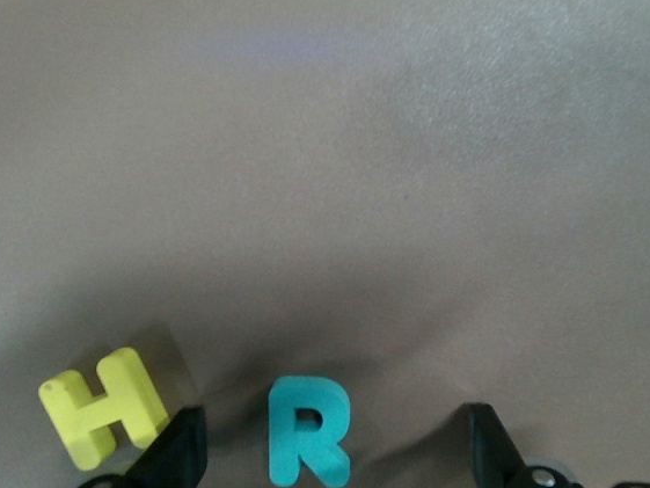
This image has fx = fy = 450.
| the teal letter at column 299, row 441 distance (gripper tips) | 26 millimetres |
